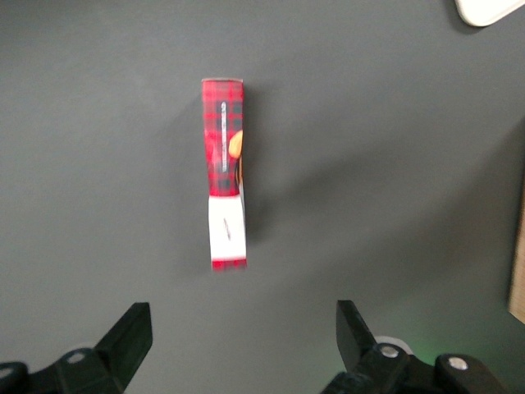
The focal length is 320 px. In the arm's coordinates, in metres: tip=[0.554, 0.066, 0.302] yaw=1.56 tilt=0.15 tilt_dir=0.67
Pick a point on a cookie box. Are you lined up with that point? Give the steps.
Cookie box: pixel (225, 183)
Going straight down, the gripper lands at: (235, 201)
Offset right in the image ~ -0.010 m
Offset up in the image ~ 0.021 m
Image right, in the arm's axes = (cos(yaw), sin(yaw)) = (cos(1.56), sin(1.56)) = (0.011, 1.000)
Image up, in the arm's axes = (-sin(yaw), cos(yaw)) = (-1.000, 0.011)
Move = offset right * image right + offset up * image up = -0.010 * (0.011, 1.000) + 0.021 * (-1.000, 0.011) = (-0.021, -0.010) m
New position = tip + move = (0.554, 0.066) + (-0.021, -0.010) = (0.533, 0.056) m
Length of the move = sqrt((-0.021)**2 + (-0.010)**2) = 0.023 m
Lined up (within 0.02 m)? 0.023 >= 0.02, so no
